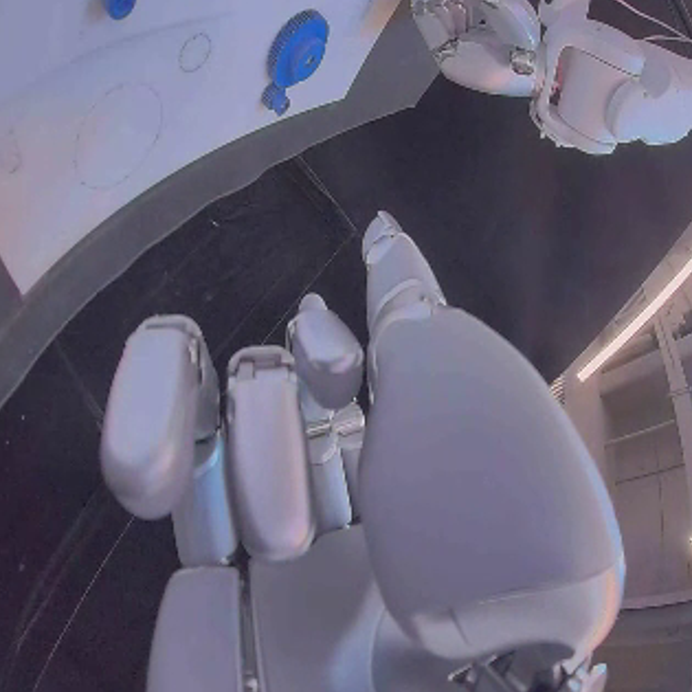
the point at column 473, row 115 depth (from camera) = 0.731 meters
extra camera distance the point at column 651, row 346 compared to the point at column 627, row 165 = 1.297 meters
further back: the point at column 607, row 447 or the point at column 222, row 205 = The point at column 607, row 447
the point at column 405, row 31 depth (from camera) = 0.320 meters
